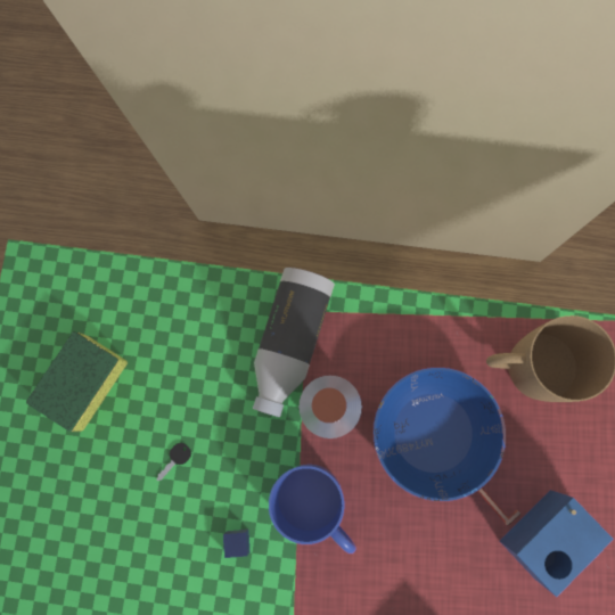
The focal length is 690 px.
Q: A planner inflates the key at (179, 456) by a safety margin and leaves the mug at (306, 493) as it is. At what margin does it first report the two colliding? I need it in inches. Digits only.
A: 4
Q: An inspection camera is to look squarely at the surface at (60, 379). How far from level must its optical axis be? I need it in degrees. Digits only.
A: 90
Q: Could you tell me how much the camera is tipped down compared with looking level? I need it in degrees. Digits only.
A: 80
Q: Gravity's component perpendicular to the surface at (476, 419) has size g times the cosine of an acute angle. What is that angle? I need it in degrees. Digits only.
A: 46
